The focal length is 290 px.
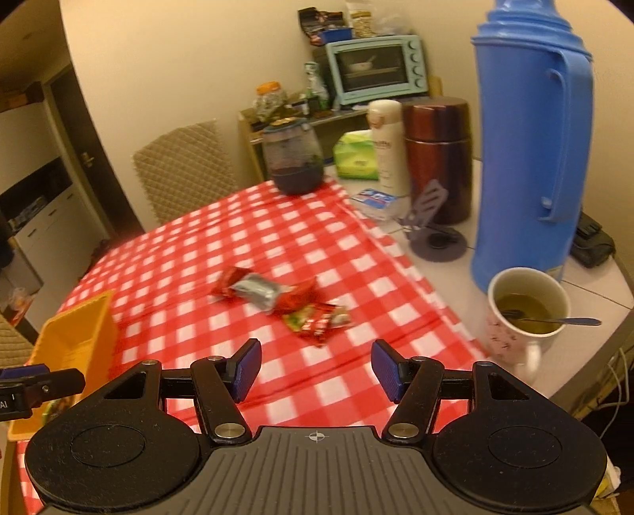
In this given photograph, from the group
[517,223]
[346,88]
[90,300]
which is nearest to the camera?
[517,223]

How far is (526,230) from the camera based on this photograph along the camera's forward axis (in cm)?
24.0

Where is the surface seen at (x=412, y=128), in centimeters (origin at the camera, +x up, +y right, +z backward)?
(21.7, 14.4, -39.0)

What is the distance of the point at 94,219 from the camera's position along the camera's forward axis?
260.4 centimetres

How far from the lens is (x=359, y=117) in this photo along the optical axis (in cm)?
125.1

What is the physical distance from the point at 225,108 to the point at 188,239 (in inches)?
39.11

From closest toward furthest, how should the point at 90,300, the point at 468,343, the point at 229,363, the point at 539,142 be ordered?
the point at 229,363 < the point at 539,142 < the point at 468,343 < the point at 90,300

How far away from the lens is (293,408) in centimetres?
27.6

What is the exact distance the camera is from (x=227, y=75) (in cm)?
115.9

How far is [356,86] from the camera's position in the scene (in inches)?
42.89

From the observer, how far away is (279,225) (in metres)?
0.563

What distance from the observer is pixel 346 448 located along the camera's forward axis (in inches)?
2.06

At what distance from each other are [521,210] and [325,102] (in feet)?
3.996

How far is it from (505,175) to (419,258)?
0.190 metres

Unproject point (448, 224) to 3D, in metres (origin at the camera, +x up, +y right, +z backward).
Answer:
(0.081, 0.217, -0.446)

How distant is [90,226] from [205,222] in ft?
9.543

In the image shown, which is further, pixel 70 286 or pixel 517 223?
pixel 70 286

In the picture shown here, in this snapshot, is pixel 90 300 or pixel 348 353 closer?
pixel 348 353

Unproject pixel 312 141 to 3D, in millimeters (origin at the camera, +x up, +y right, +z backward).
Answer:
(284, -7, -594)

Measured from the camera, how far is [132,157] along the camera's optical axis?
106.3 centimetres

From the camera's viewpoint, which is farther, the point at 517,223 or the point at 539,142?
the point at 517,223

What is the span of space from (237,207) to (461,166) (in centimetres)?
50.4

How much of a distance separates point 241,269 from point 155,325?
172 mm
